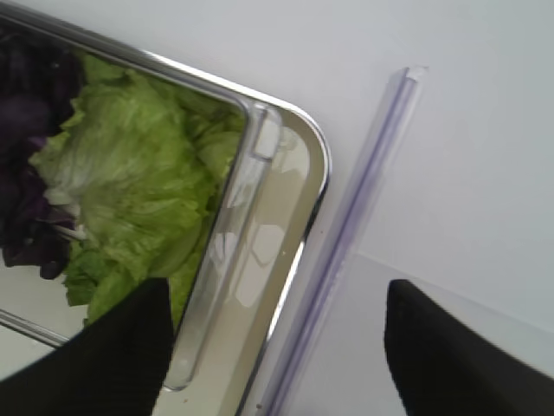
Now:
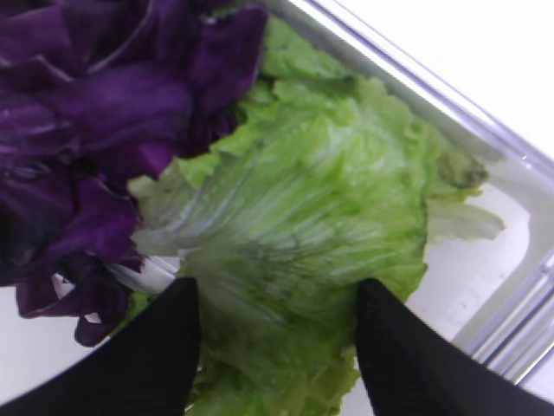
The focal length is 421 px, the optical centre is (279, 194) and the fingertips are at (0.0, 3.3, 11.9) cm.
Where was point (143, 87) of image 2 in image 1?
[22, 107]
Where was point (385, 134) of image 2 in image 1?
[153, 99]
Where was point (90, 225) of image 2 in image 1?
[32, 201]
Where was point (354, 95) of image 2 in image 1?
[130, 83]
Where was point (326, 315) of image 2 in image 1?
[157, 215]
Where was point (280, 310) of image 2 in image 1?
[132, 221]
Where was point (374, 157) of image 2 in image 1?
[152, 112]
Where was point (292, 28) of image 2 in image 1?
[96, 57]
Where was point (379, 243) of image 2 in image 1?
[172, 163]
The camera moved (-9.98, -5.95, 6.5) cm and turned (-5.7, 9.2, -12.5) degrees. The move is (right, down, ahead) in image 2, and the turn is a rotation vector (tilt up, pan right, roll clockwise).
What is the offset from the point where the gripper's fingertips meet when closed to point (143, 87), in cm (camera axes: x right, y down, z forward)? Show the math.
Same point in image 1: (22, 107)
Lens distortion: small
Without the rotation = (22, 107) rotated by (5.7, -9.2, 12.5) degrees = (-58, -22)
Disparity in x = -58 - 143 = -201 px
Pixels from centre = -58 - 279 = -337 px
Depth = (focal length * move right - pixels from centre * move ahead) / disparity = (421 * (-9.98) - (-337) * 6.5) / (-201) = (-4201.58 - (-2190.5)) / (-201) = -2011.08 / (-201) = 10.0 cm
Right of the camera = (x - centre x) * depth / focal length = (143 - 279) * 10.0 / 421 = -3.2 cm
Down from the camera = (y - centre y) * depth / focal length = (87 - 194) * 10.0 / 421 = -2.5 cm
From the fingertips = (right, down, depth) - fingertips = (-3.2, -2.5, 10.0) - (0.0, 3.3, 11.9) = (-3.2, -5.8, -1.9) cm
Between the fingers? no
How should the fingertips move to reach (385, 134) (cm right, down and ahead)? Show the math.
Same point in image 1: (153, 99)
Lens distortion: small
Without the rotation = (153, 99) rotated by (5.7, -9.2, 12.5) degrees = (101, 11)
Disparity in x = 101 - 385 = -284 px
Pixels from centre = 101 - 279 = -178 px
Depth = (focal length * move right - pixels from centre * move ahead) / disparity = (421 * (-9.98) - (-178) * 6.5) / (-284) = (-4201.58 - (-1157)) / (-284) = -3044.58 / (-284) = 10.7 cm
Right of the camera = (x - centre x) * depth / focal length = (385 - 279) * 10.7 / 421 = 2.7 cm
Down from the camera = (y - centre y) * depth / focal length = (134 - 194) * 10.7 / 421 = -1.5 cm
From the fingertips = (right, down, depth) - fingertips = (2.7, -1.5, 10.7) - (0.0, 3.3, 11.9) = (2.7, -4.8, -1.2) cm
Between the fingers? no
